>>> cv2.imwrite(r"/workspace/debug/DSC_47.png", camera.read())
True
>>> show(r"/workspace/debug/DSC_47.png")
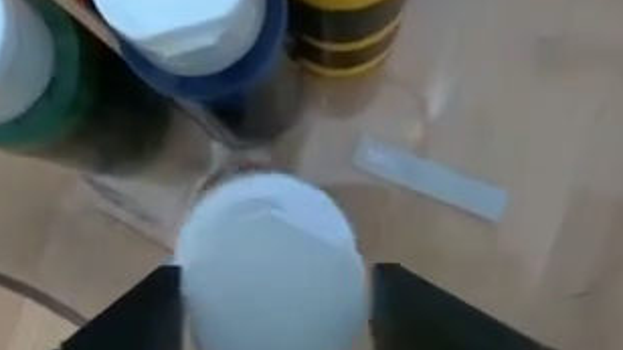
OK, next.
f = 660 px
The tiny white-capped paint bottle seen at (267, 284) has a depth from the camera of 3.8 inches.
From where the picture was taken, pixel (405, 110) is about 7.5 inches away.
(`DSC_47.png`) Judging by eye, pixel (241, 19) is 3.8 inches from the camera.
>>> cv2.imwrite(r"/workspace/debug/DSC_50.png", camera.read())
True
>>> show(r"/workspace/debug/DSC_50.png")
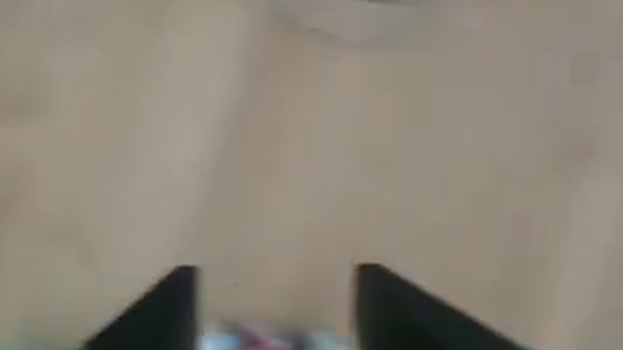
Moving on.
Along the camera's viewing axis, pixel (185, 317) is 3.4 inches out.
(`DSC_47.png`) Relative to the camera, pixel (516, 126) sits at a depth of 7.5 inches.
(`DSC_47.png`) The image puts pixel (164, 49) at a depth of 3.7 inches.
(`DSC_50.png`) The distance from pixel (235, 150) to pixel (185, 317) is 11.5 inches.
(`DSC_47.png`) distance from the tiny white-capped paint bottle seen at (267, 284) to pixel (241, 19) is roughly 1.5 inches
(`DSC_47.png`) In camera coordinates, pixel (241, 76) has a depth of 4.3 inches.
